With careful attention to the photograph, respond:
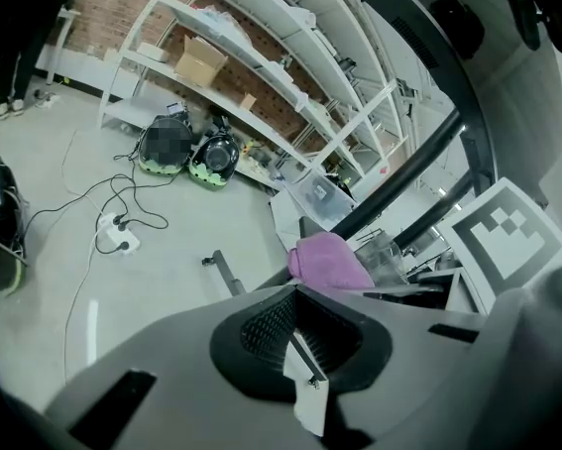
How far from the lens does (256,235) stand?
1190 millimetres

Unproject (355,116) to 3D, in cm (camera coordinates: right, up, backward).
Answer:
(78.6, 115.9, -124.7)

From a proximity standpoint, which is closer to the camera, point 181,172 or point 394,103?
point 181,172

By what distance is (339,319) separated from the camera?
68 millimetres

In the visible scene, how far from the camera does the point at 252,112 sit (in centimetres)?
150.4

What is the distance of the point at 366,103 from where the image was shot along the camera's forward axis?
5.389ft

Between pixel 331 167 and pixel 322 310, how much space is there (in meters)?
2.843

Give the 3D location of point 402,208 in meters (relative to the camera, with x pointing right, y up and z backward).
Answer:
(4.315, 0.518, -4.326)

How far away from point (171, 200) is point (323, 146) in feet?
7.226

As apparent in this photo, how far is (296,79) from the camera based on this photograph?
1.305 metres

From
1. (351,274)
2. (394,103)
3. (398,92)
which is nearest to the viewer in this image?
(351,274)

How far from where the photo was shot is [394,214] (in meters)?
4.479

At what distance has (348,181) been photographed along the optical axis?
6.950 feet

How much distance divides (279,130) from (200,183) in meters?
1.337

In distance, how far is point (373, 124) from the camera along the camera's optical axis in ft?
4.982

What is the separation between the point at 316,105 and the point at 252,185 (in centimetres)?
116.9

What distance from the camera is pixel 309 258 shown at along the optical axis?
169 millimetres

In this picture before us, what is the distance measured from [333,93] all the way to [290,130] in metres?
0.742

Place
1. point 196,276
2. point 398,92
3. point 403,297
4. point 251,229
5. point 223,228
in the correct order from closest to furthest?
point 403,297 → point 196,276 → point 223,228 → point 251,229 → point 398,92

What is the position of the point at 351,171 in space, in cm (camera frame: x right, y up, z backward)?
(120.0, 90.1, -229.0)

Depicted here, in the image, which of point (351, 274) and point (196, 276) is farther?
point (196, 276)

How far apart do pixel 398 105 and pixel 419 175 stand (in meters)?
3.001

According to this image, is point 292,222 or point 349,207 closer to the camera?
point 349,207
